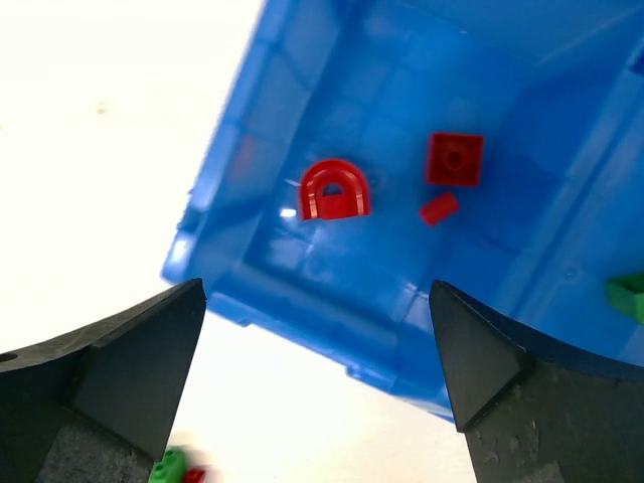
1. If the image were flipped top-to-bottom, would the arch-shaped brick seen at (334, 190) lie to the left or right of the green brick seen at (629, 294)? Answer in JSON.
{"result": "left"}
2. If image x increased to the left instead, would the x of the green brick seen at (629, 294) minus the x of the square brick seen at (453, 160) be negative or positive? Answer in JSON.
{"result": "negative"}
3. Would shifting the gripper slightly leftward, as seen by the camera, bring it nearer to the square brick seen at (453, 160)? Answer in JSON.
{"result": "no"}
